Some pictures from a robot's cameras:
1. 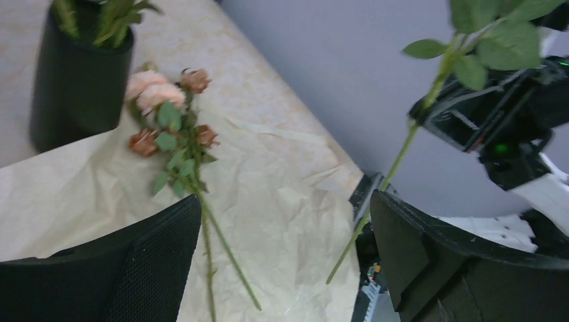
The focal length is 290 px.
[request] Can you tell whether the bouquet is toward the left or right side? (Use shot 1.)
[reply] Left.
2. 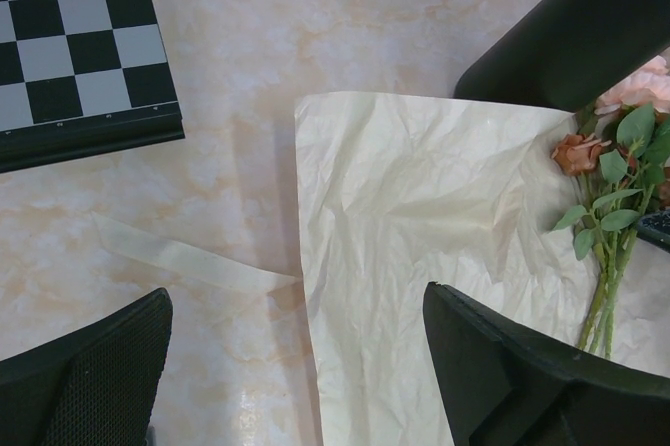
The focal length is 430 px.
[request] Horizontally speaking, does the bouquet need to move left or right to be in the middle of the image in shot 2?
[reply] Left.
